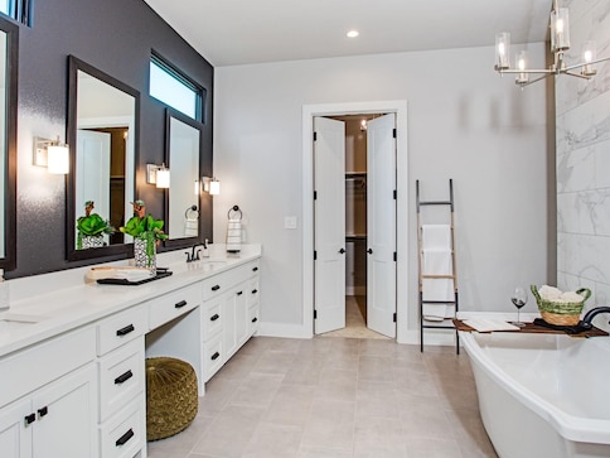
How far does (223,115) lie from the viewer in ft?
14.3

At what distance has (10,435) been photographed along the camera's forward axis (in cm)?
128

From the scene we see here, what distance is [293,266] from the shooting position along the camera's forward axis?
4288mm

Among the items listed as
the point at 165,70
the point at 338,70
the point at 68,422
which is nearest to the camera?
the point at 68,422

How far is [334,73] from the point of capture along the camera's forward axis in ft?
13.7

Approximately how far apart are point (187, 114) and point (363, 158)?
325cm

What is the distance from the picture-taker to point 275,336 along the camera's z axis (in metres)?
4.31

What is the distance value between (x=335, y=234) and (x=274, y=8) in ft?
7.84

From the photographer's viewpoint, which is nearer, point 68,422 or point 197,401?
point 68,422

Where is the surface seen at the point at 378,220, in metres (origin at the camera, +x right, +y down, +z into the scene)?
(0.80, -0.10, 4.37)

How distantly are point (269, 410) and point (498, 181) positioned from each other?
119 inches

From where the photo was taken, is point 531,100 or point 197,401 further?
point 531,100

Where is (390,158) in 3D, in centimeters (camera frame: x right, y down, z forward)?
(89, -75, 419)

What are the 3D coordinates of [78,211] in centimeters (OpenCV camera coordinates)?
(-134, -11, 226)

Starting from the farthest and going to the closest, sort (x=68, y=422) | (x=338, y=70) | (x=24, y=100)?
(x=338, y=70)
(x=24, y=100)
(x=68, y=422)

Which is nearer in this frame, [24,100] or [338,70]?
[24,100]

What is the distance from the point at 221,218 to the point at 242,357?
152cm

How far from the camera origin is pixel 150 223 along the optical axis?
103 inches

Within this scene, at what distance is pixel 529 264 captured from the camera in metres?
3.97

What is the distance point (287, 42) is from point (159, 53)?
1.25 m

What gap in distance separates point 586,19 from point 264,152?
9.48ft

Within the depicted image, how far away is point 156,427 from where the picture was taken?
2256 mm

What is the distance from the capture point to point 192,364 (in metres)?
2.78
